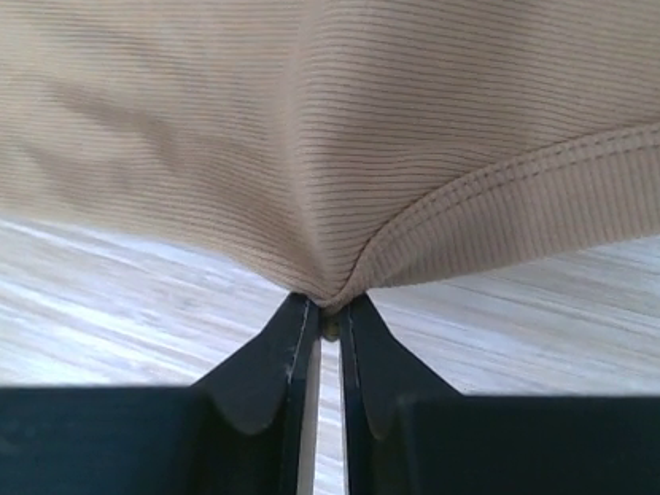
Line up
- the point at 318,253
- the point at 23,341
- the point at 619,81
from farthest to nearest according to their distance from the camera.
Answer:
the point at 23,341 > the point at 318,253 > the point at 619,81

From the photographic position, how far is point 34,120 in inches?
7.90

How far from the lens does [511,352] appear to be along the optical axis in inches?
6.76

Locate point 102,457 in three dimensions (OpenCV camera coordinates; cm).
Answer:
(-1.2, 1.1, 3.3)

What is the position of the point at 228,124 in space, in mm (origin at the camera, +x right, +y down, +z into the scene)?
(-29, -35, 179)

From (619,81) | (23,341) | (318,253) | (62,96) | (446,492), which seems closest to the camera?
(446,492)

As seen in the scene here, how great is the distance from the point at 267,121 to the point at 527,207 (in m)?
0.074

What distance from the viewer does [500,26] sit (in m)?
0.143

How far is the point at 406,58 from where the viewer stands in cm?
14.9

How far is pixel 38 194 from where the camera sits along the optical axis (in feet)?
0.685

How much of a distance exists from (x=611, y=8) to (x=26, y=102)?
173mm

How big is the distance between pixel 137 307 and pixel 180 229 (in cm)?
4.0

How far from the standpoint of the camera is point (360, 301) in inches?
5.07

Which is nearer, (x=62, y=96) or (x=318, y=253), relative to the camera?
(x=318, y=253)

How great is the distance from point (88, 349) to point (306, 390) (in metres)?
0.155

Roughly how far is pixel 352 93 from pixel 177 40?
0.180ft

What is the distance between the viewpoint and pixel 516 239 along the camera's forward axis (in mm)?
160

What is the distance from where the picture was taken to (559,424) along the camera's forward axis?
3.4 cm

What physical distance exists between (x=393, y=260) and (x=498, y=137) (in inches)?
1.62

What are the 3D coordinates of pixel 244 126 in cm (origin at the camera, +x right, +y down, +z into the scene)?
(-2.5, -3.5, 17.8)

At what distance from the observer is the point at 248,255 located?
7.22 inches

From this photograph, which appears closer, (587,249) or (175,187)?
(587,249)

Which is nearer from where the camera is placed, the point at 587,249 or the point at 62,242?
the point at 587,249
